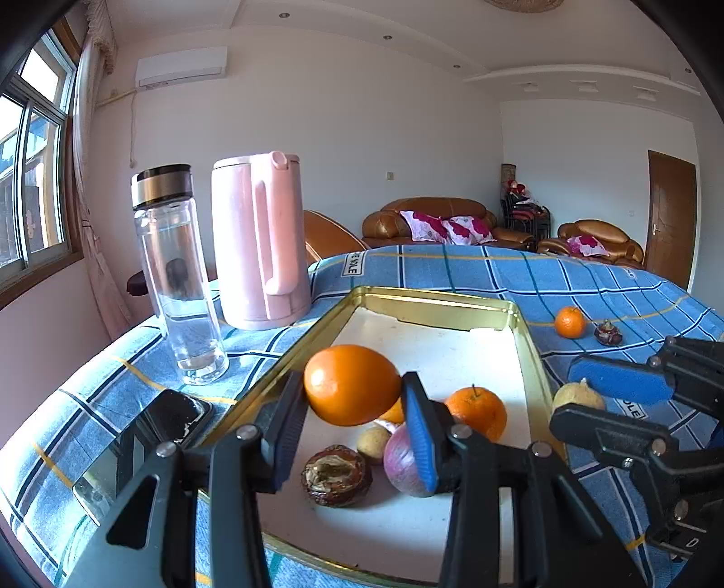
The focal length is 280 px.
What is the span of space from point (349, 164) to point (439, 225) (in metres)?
1.071

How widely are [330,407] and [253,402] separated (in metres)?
0.095

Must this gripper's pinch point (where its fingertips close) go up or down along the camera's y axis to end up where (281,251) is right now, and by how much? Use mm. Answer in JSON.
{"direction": "up", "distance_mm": 95}

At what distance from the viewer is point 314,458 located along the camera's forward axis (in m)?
0.144

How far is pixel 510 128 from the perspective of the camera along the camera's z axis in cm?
328.2

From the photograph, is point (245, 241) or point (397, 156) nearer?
point (245, 241)

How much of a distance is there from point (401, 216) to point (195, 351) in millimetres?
2581

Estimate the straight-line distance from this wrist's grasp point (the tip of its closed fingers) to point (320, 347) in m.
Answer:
0.139

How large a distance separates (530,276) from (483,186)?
3.981m

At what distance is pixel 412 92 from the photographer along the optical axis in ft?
8.116

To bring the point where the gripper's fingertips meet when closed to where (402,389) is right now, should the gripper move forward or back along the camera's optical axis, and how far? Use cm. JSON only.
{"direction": "back", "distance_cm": 2.1}

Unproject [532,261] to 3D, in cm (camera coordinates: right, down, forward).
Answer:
(32.1, -8.7, 41.8)

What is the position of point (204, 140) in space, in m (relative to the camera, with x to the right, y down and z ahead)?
(-1.230, -1.388, 1.715)

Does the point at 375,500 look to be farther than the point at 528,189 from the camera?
No

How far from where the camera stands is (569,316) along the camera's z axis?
281 millimetres

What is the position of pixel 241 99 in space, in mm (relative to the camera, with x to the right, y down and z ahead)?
(-963, -1793, 1714)

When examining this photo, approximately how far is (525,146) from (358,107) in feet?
9.474

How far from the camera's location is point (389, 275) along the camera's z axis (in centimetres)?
42.9

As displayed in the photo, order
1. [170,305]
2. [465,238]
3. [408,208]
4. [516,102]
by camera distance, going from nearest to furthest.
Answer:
[170,305] < [465,238] < [408,208] < [516,102]

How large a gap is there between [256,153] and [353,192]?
1.040 metres

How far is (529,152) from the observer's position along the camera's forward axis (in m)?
3.188

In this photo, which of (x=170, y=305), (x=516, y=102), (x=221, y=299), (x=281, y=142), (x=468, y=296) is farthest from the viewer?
(x=516, y=102)

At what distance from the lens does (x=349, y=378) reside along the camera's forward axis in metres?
0.099

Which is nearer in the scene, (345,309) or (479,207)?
(345,309)

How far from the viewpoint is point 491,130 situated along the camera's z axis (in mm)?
3302

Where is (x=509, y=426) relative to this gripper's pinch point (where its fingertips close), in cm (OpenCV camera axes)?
(12.0, 5.5, 4.5)

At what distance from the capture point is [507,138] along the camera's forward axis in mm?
3402
